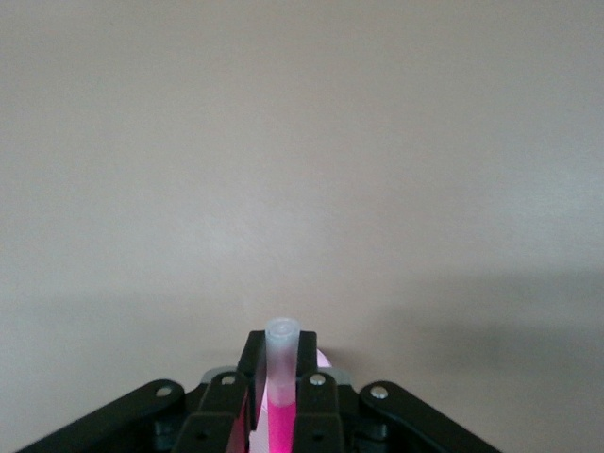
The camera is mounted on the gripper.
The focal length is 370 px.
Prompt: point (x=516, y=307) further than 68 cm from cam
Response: no

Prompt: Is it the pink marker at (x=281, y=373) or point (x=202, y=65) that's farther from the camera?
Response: Point (x=202, y=65) is the more distant one.

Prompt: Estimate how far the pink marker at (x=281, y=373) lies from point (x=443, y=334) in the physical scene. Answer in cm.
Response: It's about 23.3 cm.

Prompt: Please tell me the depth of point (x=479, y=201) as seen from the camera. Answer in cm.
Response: I'd estimate 33.9 cm.

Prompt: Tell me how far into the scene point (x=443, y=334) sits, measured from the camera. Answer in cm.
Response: About 33.8 cm from the camera.

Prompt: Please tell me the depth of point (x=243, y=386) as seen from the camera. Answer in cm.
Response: 11.7 cm, roughly.

